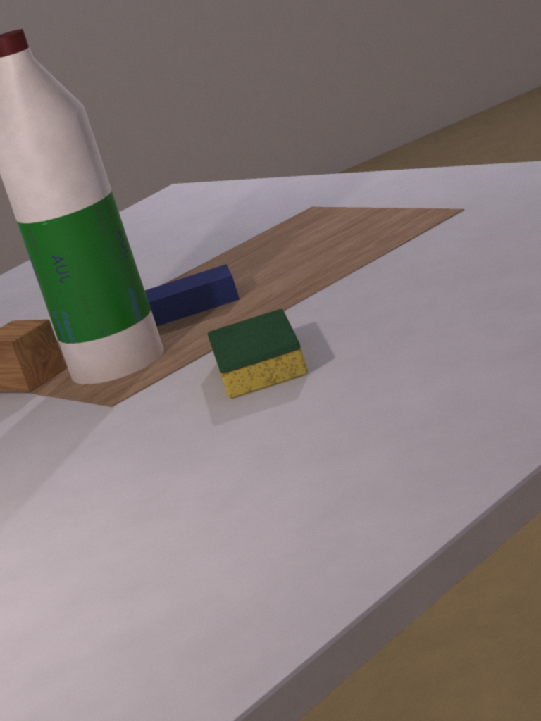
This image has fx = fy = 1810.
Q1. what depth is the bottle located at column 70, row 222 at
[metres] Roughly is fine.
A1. about 1.6 metres

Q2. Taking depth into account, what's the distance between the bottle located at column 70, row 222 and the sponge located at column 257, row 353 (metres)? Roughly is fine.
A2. about 0.2 metres

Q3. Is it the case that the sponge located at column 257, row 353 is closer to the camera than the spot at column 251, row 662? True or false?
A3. false

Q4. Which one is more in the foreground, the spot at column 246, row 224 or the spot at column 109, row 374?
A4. the spot at column 109, row 374

